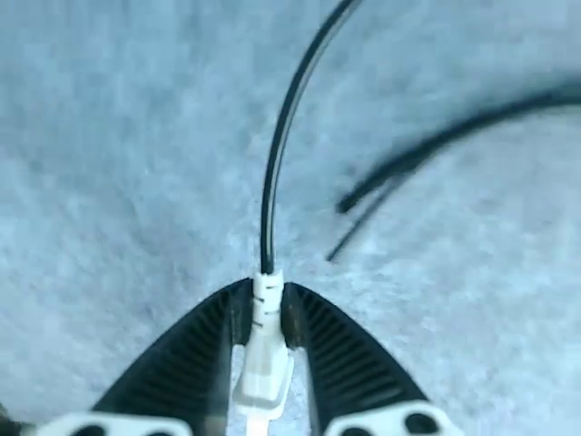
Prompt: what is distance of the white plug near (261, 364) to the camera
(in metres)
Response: 0.122 m

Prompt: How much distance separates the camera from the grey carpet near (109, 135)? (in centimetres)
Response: 14.0 cm

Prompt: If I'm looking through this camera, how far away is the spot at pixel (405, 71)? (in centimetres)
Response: 13.1 cm

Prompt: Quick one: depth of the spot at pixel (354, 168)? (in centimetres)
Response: 14.6 cm

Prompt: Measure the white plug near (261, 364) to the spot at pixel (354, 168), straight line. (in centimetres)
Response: 7.3 cm

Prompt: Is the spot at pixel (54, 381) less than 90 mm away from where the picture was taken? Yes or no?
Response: No

